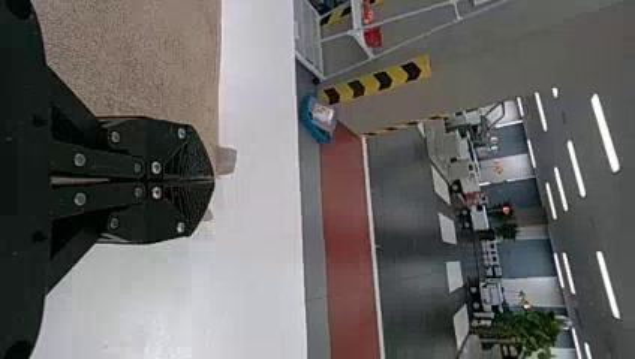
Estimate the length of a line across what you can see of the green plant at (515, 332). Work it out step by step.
Physical size: about 184.8 cm
Edge pixels: (474, 329), (556, 335)
Size in pixels = sqrt((556 - 474)^2 + (335 - 329)^2) = 82 px
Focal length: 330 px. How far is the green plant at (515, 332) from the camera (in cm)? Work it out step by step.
Depth = focal length * physical size / size in pixels = 330 * 184.8 / 82 = 743.7 cm
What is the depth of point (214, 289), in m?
0.278
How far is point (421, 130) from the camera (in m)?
6.175
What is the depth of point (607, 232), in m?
5.826
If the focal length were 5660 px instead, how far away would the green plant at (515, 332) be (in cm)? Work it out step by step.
Depth = focal length * physical size / size in pixels = 5660 * 184.8 / 82 = 12755.7 cm
